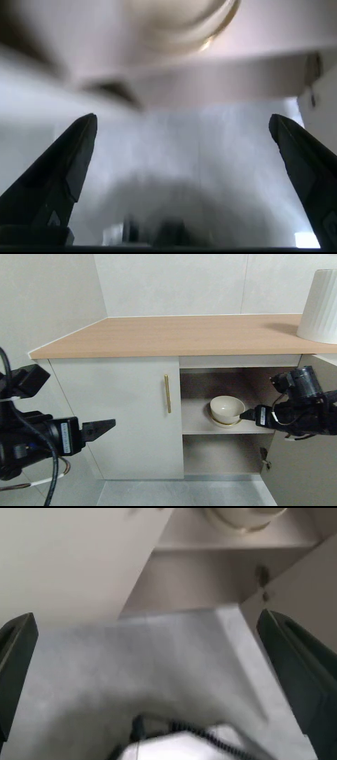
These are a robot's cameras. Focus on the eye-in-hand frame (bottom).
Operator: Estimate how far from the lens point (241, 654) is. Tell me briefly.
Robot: Close to 100.6 cm.
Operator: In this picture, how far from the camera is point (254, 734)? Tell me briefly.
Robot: Around 92.1 cm.
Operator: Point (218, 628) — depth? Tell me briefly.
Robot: Estimated at 100.6 cm.
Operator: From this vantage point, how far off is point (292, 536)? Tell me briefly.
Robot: 63.5 cm.
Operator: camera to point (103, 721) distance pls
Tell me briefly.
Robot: Looks like 77.2 cm.
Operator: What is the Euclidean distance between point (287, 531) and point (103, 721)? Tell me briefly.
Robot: approx 62.0 cm
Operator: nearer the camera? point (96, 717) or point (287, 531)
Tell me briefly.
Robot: point (287, 531)
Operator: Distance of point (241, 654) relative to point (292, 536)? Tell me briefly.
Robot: ~45.5 cm
